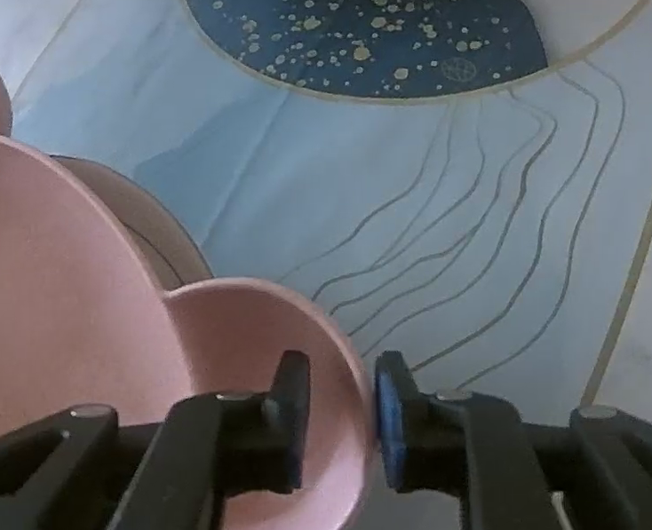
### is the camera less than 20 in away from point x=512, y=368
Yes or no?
Yes.

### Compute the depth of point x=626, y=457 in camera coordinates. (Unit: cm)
8 cm.

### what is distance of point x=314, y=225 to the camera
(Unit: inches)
9 in.

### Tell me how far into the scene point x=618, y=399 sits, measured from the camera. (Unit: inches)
7 in.

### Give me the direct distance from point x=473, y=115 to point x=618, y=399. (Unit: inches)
4 in.

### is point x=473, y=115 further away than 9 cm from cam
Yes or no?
Yes.

